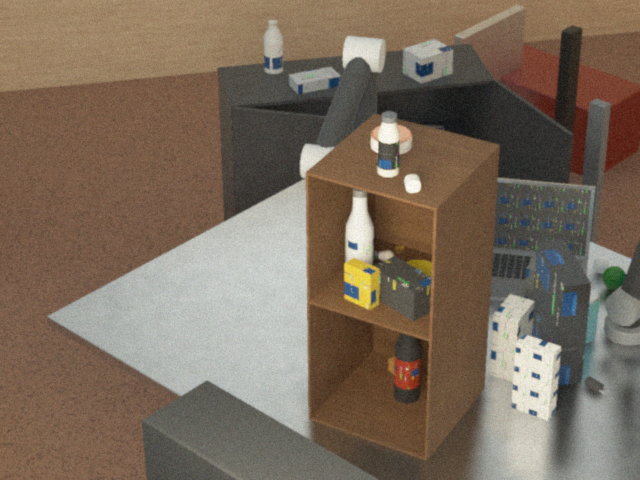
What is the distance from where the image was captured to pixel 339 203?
3371mm

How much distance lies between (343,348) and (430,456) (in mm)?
336

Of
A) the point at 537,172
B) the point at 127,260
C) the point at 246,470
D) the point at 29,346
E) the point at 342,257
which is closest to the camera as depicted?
the point at 246,470

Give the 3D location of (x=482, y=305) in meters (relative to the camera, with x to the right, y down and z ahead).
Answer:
(0.357, 0.144, 3.464)

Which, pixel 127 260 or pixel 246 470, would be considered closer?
pixel 246 470

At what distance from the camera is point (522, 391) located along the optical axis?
3.526m

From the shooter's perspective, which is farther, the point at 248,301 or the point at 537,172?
the point at 537,172

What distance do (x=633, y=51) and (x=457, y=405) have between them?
421.4 centimetres

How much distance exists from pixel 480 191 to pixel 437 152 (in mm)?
120

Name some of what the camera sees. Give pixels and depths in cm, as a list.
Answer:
- bottle [407, 369]: 352.2 cm
- ball [613, 277]: 393.8 cm

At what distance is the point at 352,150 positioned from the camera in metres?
3.282

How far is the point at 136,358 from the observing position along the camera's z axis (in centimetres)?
373.6

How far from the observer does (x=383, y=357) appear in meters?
3.724

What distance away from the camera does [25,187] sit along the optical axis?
628.8 cm

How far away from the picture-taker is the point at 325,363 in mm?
3524

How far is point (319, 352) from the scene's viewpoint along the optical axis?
348.0 centimetres

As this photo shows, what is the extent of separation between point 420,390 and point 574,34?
2.386 metres

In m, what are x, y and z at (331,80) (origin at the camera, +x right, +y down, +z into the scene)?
(0.037, -0.513, 5.080)
